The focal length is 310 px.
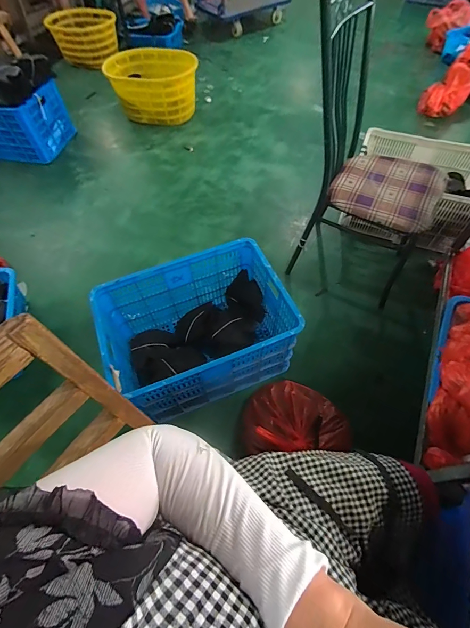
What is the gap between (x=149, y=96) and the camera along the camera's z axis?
2.036 m

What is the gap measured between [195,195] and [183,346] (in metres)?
0.987

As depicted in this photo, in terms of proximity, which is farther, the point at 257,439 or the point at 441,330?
the point at 441,330

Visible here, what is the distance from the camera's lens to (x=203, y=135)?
2115 millimetres

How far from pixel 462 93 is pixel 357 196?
5.601 ft

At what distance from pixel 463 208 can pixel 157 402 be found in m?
1.459

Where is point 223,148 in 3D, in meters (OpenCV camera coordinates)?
(-0.073, -1.069, 2.032)

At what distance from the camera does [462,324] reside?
3.663 feet

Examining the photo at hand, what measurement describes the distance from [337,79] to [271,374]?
3.222ft

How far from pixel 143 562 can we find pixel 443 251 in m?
1.671

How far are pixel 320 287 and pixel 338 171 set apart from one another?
0.487 m

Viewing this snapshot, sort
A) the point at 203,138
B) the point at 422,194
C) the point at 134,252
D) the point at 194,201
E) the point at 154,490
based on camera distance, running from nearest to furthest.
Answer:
the point at 154,490, the point at 422,194, the point at 134,252, the point at 194,201, the point at 203,138

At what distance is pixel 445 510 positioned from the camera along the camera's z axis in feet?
2.653

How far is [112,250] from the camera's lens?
5.289 feet

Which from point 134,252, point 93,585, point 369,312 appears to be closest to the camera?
point 93,585

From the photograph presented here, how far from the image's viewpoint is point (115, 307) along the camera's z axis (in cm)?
114.6

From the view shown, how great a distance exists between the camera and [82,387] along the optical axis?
1.369 ft

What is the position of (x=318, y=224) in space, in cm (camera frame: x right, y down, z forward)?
(42.7, -45.9, 161.8)

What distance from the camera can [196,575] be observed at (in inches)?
8.78

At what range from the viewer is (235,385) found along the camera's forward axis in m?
1.152

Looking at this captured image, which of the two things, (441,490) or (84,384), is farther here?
(441,490)

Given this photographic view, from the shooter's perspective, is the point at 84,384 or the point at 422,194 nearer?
the point at 84,384

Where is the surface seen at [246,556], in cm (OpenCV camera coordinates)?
(0.8, 18.5, 24.1)
